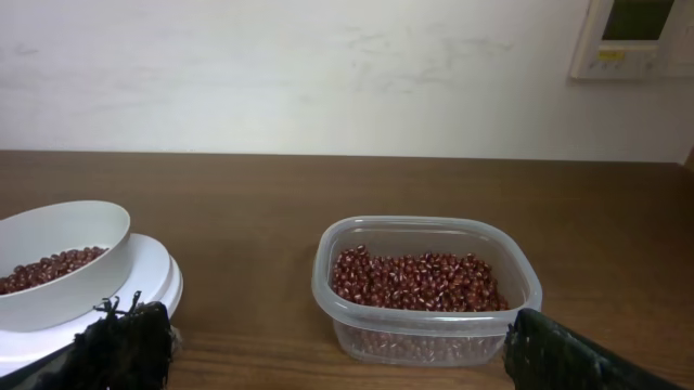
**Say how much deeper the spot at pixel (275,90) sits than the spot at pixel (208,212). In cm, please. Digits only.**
11.7

